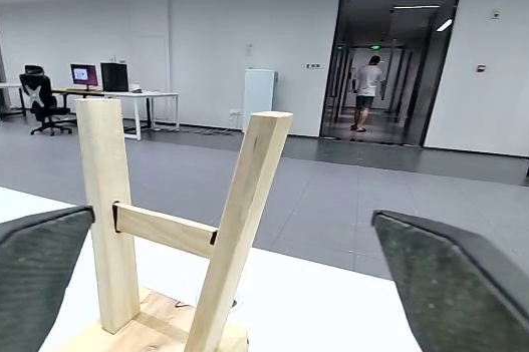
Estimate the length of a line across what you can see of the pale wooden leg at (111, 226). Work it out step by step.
Physical size ≈ 21.5 cm
Endpoints: (97, 99), (123, 326)
Apparent size = √((123 − 97)² + (326 − 99)²) = 228 px
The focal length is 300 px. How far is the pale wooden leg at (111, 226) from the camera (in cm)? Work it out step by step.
Depth = focal length × physical size / apparent size = 300 × 21.5 / 228 = 28.3 cm
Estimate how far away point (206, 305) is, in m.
0.24
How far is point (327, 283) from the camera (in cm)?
41.4
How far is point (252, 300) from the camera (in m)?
0.38
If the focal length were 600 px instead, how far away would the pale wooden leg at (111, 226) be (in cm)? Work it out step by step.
Depth = focal length × physical size / apparent size = 600 × 21.5 / 228 = 56.6 cm
